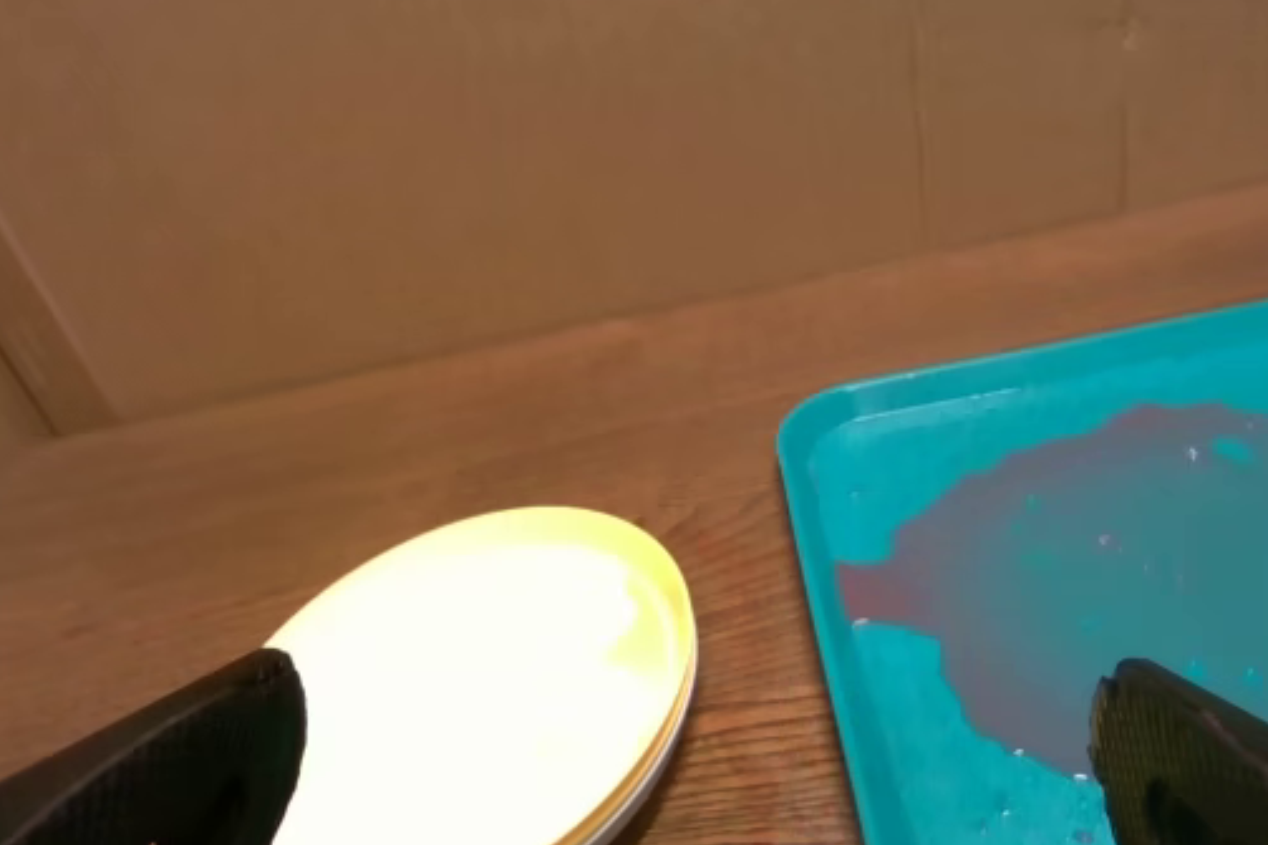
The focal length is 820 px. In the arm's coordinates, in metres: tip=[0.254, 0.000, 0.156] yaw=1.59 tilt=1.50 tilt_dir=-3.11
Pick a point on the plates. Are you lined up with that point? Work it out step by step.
Plates: pixel (497, 669)
Spot straight below the gripper: below the image
Offset right in the image ~ -0.113 m
Offset up in the image ~ 0.162 m
Image right, in the arm's axes = (cos(yaw), sin(yaw)) = (cos(1.59), sin(1.59)) = (-0.019, 1.000)
Image up, in the arm's axes = (-sin(yaw), cos(yaw)) = (-1.000, -0.019)
Move = offset right * image right + offset up * image up = -0.113 * (-0.019, 1.000) + 0.162 * (-1.000, -0.019) = (-0.160, -0.116) m
New position = tip + move = (0.254, 0.000) + (-0.160, -0.116) = (0.094, -0.116) m
Length of the move = sqrt((-0.160)**2 + (-0.116)**2) = 0.198 m
Lined up (within 0.02 m)? 0.198 >= 0.02, so no
